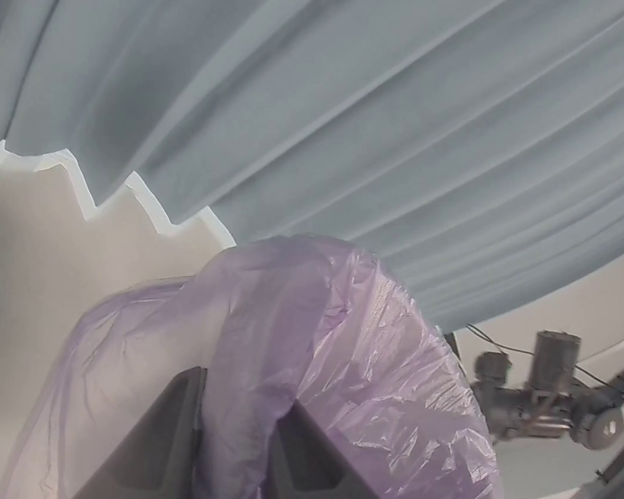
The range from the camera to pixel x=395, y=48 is 0.39 m.
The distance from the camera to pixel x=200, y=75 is 0.32 m.
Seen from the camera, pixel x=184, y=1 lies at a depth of 0.30 m.
